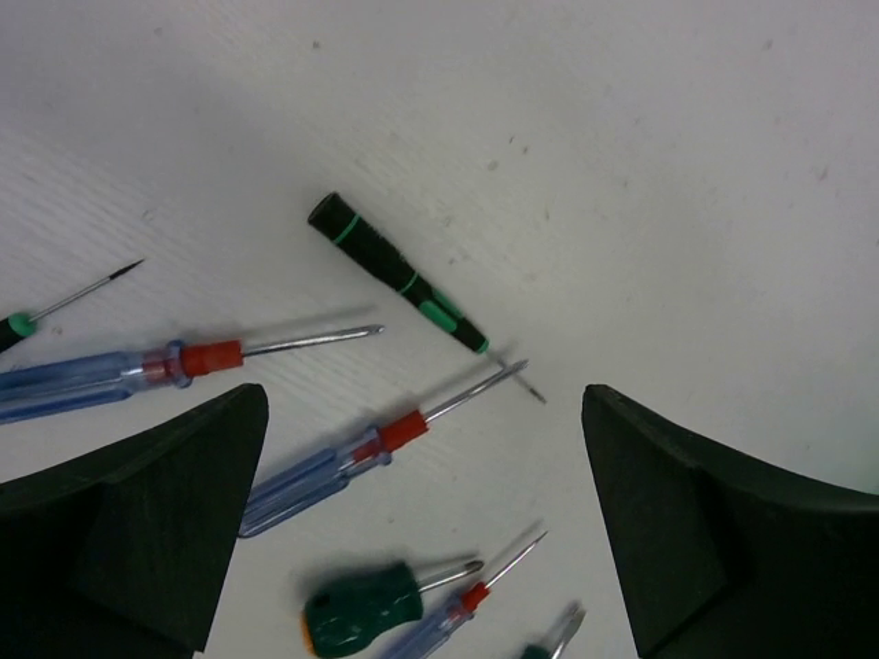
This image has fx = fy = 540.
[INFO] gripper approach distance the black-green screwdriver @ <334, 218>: 9 centimeters
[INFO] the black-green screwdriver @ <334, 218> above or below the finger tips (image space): above
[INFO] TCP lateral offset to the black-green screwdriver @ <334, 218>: left by 4 centimeters
